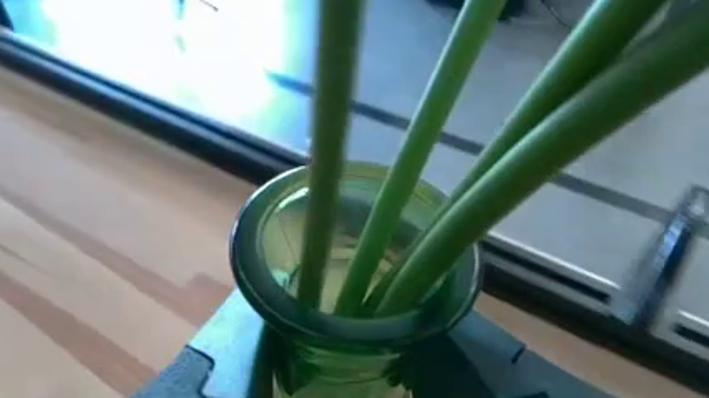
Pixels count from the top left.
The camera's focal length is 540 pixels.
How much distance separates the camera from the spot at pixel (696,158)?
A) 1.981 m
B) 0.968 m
A
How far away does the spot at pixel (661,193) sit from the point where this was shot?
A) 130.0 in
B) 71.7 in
B
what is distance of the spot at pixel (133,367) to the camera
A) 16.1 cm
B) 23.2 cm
B
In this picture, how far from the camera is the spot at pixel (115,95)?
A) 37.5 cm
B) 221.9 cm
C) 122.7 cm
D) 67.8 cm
A
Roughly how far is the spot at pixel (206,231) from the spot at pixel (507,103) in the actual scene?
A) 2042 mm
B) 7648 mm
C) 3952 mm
A
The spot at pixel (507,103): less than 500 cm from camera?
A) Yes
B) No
A
